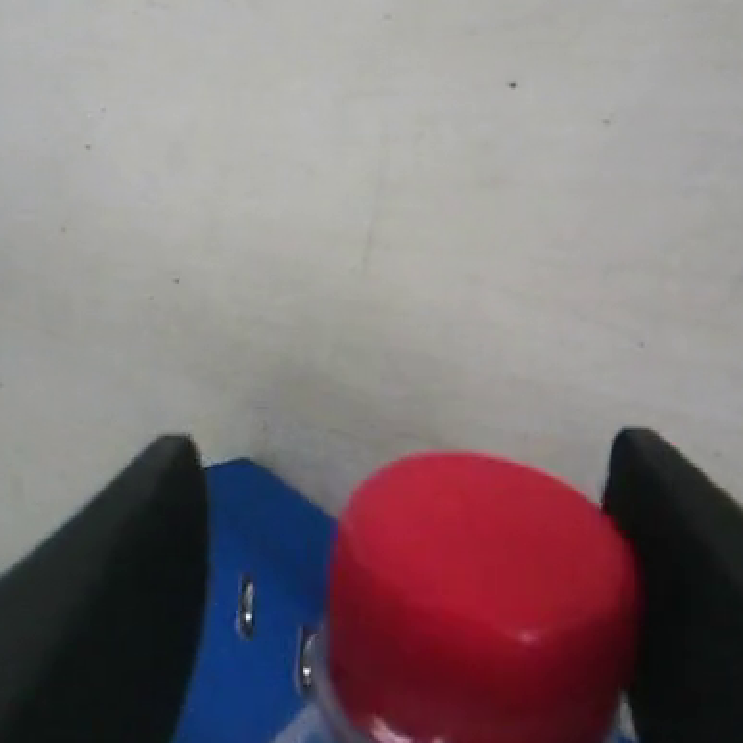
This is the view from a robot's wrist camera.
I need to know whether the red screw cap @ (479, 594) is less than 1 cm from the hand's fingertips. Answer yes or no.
no

